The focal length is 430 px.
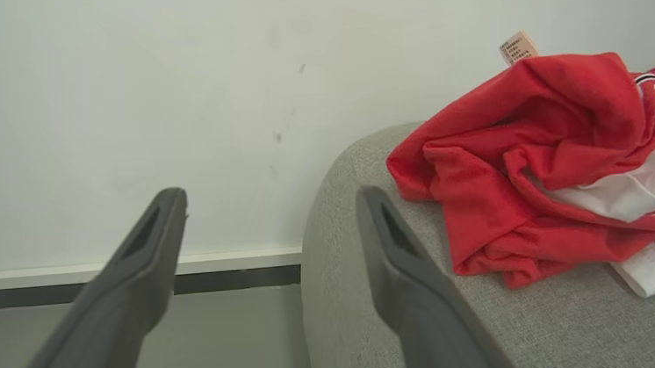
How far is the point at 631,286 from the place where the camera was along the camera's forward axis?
213mm

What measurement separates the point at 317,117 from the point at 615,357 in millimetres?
398

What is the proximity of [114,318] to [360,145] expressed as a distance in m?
0.338

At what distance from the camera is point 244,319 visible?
0.605 metres

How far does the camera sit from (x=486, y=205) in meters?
0.232

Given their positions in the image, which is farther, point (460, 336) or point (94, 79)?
point (94, 79)

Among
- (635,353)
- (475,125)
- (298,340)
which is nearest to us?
(635,353)

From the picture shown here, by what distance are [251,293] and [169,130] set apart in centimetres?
28.2

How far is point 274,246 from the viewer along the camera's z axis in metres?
0.616

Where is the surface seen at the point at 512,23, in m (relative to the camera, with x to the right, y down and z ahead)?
(0.216, -0.188, 0.514)

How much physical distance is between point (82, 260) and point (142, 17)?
1.147 feet

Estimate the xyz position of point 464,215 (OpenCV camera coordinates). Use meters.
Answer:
(0.077, 0.018, 0.246)

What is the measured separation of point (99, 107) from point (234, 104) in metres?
0.156

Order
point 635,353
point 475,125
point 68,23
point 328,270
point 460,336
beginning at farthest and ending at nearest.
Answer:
point 68,23, point 328,270, point 475,125, point 635,353, point 460,336

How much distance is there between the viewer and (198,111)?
0.495 meters

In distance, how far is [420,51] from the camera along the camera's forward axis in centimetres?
51.0

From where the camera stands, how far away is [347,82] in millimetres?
513

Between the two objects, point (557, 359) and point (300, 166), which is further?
point (300, 166)

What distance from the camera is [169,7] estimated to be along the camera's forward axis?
43.3 centimetres

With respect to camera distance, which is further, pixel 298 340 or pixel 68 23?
pixel 298 340

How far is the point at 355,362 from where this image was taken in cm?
27.6

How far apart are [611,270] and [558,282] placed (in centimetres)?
2.8

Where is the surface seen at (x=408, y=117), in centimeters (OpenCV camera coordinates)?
(10.3, -8.5, 55.1)
